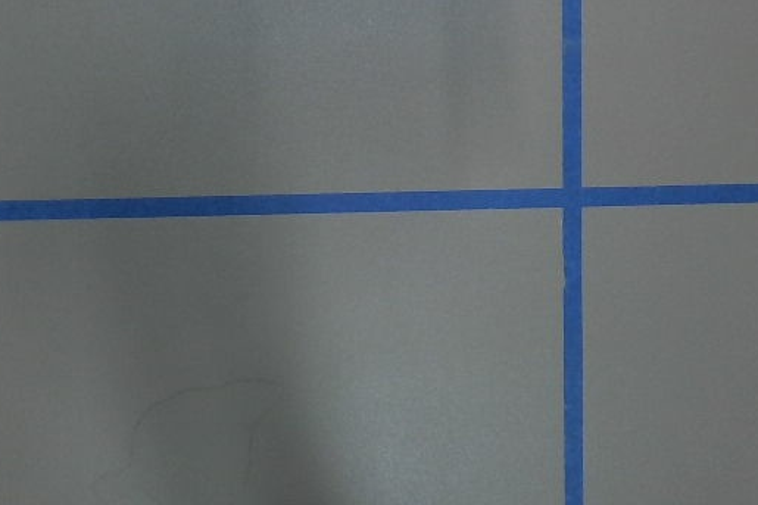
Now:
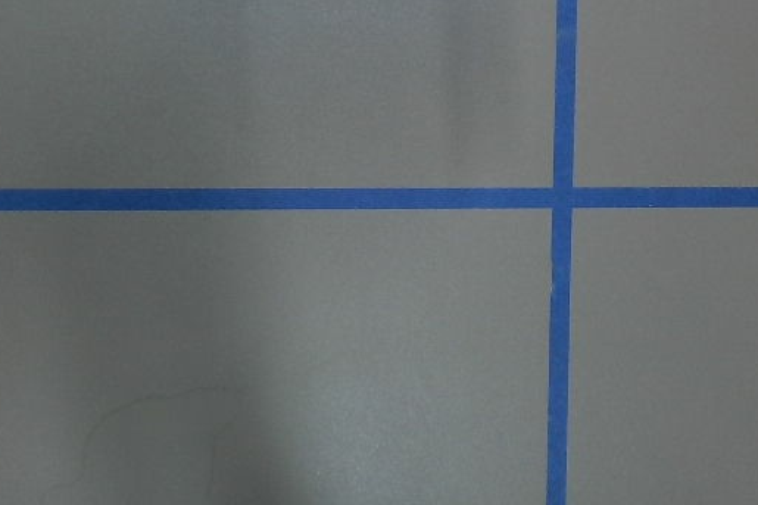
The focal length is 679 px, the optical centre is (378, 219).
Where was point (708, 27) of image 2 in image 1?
[708, 33]
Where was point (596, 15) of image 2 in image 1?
[600, 25]
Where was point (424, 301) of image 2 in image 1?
[444, 296]
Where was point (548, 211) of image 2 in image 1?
[559, 210]
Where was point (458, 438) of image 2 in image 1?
[479, 425]
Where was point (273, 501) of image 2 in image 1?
[306, 486]
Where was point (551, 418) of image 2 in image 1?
[567, 407]
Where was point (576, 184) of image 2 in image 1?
[585, 184]
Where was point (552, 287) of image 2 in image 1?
[565, 282]
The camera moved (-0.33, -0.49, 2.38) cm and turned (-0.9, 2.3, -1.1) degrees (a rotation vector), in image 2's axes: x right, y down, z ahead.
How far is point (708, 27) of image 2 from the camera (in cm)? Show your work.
Match in image 1: (708, 33)
Lens distortion: small
With the camera's turn undone = (708, 33) rotated by (0.9, -2.3, 1.1) degrees = (680, 31)
Shift in x = 680 − 708 = -28 px
Pixels from centre = 680 − 378 = 302 px
Depth = (focal length × move right − pixels from centre × move ahead) / shift = (679 × (-0.33) − 302 × 2.38) / (-28) = (-224.07 − 718.76) / (-28) = -942.83 / (-28) = 33.7 cm
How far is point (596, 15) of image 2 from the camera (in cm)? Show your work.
Match in image 1: (600, 25)
Lens distortion: small
With the camera's turn undone = (600, 25) rotated by (0.9, -2.3, 1.1) degrees = (575, 20)
Shift in x = 575 − 596 = -21 px
Pixels from centre = 575 − 378 = 197 px
Depth = (focal length × move right − pixels from centre × move ahead) / shift = (679 × (-0.33) − 197 × 2.38) / (-21) = (-224.07 − 468.86) / (-21) = -692.93 / (-21) = 33.0 cm
